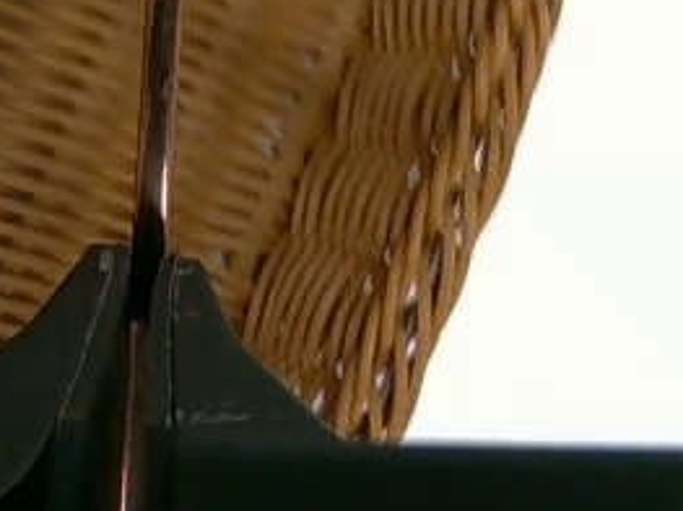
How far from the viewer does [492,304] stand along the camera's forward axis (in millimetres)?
312

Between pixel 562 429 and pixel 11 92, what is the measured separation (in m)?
0.203

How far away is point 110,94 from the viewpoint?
0.777 ft

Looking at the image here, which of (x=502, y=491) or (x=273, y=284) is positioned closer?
(x=502, y=491)

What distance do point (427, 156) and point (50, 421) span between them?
16.0 cm

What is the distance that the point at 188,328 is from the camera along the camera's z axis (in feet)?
0.360

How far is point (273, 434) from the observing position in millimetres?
83

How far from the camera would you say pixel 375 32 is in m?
0.258

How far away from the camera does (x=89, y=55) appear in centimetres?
23.2

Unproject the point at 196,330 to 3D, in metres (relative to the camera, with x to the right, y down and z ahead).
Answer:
(-0.016, 0.008, 0.109)

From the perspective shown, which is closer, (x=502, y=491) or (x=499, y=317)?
(x=502, y=491)

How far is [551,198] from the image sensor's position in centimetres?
31.2

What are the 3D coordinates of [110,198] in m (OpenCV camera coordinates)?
(-0.056, -0.014, 0.243)

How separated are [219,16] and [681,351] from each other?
0.642 ft

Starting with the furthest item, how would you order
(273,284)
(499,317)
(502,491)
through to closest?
(499,317) > (273,284) > (502,491)

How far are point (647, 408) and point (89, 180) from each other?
204 millimetres

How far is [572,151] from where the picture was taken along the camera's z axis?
0.312m

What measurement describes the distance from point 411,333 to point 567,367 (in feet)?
0.373

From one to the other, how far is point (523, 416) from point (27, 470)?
10.71 inches

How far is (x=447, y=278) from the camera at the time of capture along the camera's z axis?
0.755 feet

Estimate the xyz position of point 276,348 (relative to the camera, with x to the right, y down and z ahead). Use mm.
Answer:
(-16, 23, 254)

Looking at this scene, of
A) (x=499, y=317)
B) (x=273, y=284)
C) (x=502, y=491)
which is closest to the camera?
(x=502, y=491)
